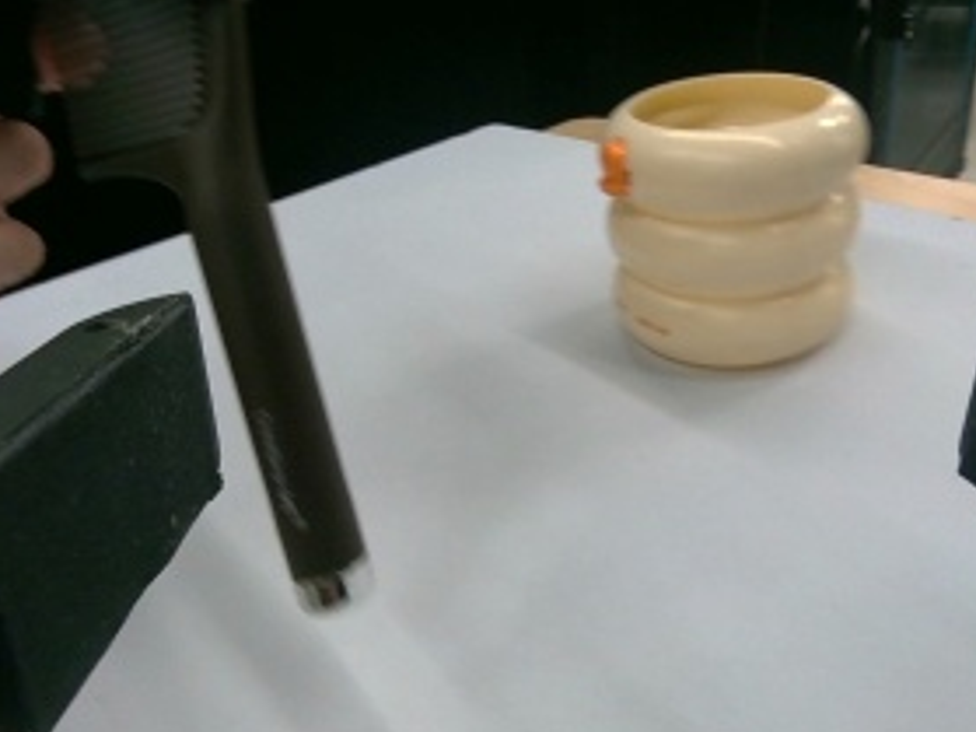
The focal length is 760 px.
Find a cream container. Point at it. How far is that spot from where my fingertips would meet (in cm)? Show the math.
Where the fingertips would meet: at (594, 376), depth ≈ 11.2 cm
Cream container: at (736, 218), depth ≈ 27.6 cm
Ahead = object depth − fingertip depth = 27.6 − 11.2 = 16.4 cm
Right of the fingertips ≈ 6.4 cm
Down from the fingertips ≈ -4.8 cm
Distance = √(ahead² + right² + down²) = √(16.4² + 6.4² + (-4.8)²) = 18.2 cm
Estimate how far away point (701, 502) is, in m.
0.253
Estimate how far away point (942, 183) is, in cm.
49.0
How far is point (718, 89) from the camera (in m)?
0.335
